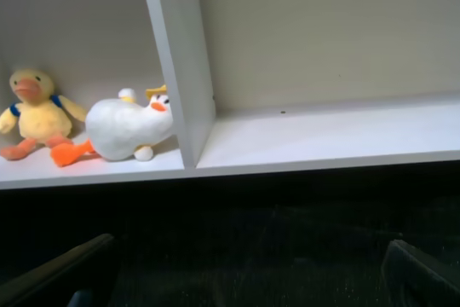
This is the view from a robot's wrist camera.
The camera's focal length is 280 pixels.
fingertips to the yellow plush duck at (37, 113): 44 cm.
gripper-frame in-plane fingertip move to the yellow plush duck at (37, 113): 32 cm to the left / 6 cm down.
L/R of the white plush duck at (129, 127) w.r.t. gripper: Left.
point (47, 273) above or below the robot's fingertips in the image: Below.
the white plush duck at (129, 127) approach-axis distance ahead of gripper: 23 cm.
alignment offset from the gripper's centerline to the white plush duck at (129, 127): 15 cm to the left / 5 cm down.
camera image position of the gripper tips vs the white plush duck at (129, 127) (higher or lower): Lower.
